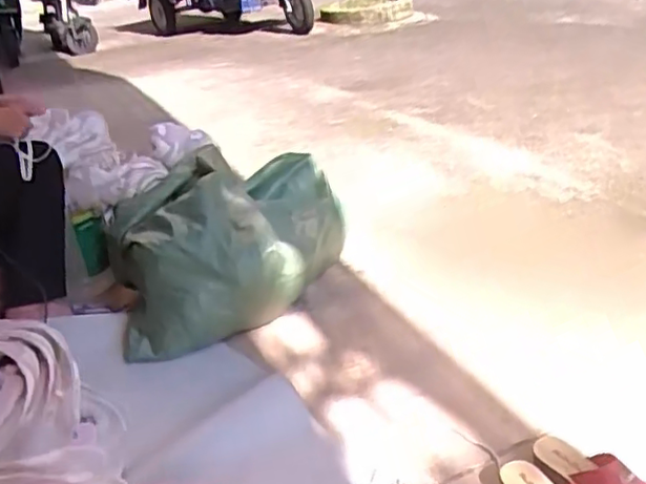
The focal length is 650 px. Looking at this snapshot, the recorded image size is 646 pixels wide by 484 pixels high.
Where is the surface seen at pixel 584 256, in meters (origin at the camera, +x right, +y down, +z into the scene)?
(0.665, 0.037, 1.640)

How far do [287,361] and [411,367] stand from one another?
250 mm

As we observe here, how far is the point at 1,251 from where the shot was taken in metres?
1.42

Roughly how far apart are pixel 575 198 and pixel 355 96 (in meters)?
1.28

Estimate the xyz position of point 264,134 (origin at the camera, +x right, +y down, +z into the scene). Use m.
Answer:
(-0.247, -0.451, 2.759)

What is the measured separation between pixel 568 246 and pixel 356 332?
0.69 m

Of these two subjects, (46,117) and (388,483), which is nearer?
(388,483)

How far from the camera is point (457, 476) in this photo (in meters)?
1.00

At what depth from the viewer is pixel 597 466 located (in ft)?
3.06

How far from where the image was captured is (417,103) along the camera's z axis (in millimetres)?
2774

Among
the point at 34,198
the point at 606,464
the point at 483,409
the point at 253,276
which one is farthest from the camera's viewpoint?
the point at 34,198

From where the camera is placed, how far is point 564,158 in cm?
218.6

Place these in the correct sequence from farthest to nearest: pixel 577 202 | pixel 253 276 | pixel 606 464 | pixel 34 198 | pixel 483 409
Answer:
pixel 577 202, pixel 34 198, pixel 253 276, pixel 483 409, pixel 606 464

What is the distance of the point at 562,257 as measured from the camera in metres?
1.65

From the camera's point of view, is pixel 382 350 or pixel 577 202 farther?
pixel 577 202

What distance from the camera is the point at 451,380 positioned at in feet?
3.94

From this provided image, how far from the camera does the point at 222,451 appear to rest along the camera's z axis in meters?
1.04

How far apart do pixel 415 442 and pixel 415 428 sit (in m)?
0.03

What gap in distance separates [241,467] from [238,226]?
505 millimetres

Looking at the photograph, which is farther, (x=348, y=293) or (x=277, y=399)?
(x=348, y=293)

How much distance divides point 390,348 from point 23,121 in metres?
0.94

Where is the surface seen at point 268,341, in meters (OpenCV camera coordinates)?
(-0.112, 0.206, 1.359)

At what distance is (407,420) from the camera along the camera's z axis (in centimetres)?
113.6
